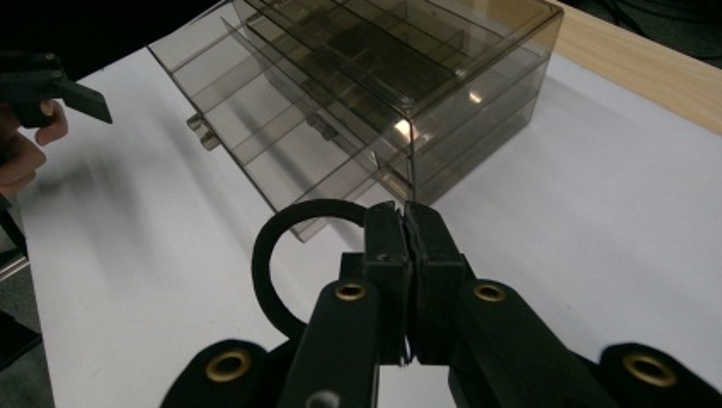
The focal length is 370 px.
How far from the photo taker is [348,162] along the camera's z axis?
8.01 inches

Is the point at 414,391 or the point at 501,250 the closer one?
the point at 414,391

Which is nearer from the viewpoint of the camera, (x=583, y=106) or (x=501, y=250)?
(x=501, y=250)

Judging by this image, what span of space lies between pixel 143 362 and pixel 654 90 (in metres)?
0.461

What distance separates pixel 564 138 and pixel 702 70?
0.142 meters

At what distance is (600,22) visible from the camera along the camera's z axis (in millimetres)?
366

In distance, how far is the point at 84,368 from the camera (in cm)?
27.1

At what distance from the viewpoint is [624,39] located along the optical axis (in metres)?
0.349

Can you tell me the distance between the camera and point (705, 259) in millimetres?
233

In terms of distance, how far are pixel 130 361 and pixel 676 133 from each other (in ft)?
1.474

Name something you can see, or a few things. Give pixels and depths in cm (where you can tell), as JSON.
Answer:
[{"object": "ring", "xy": [326, 208]}, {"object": "box", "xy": [375, 87], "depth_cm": 21.6}]

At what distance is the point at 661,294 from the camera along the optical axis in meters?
0.227

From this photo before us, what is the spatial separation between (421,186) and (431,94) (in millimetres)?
74

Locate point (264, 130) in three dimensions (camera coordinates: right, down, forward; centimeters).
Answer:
(-9.5, -7.3, 36.8)

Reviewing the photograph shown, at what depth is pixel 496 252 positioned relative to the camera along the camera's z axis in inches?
10.26

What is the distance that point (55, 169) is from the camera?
0.392m

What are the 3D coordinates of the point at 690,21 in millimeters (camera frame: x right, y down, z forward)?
(1220, -676, 1364)

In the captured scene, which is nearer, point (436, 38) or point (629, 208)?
point (629, 208)
